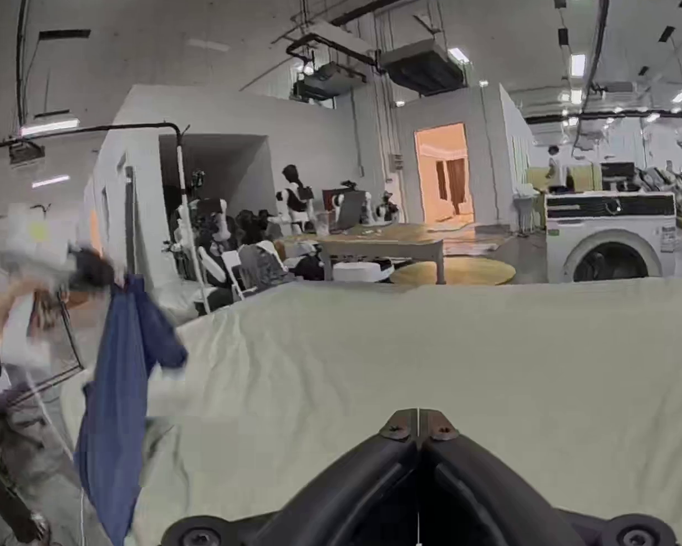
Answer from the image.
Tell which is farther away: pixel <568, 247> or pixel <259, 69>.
Pixel <259, 69>, it's more distant.
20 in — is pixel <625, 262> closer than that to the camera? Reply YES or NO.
NO.
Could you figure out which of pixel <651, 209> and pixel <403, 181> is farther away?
Pixel <403, 181> is more distant.
